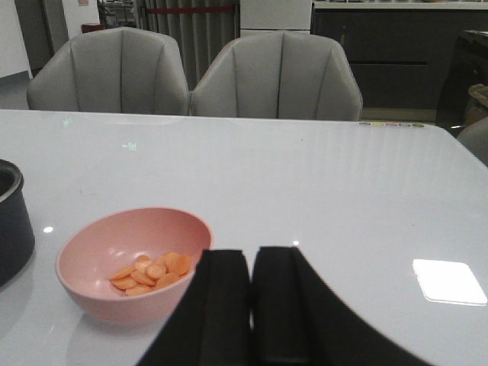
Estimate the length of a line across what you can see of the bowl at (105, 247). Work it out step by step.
True size ≈ 12.6 cm
Edge pixels: (94, 317), (160, 207)
Apparent size = sqrt((160 - 94)^2 + (317 - 207)^2) = 128 px
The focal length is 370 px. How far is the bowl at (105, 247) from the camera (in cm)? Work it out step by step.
Distance from the camera = focal length * true size / apparent size = 370 * 12.6 / 128 = 36.4 cm
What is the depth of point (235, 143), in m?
0.73
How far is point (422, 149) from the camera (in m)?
0.71
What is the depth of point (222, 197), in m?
0.54
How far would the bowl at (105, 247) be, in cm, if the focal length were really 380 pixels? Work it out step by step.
Distance from the camera = focal length * true size / apparent size = 380 * 12.6 / 128 = 37.4 cm
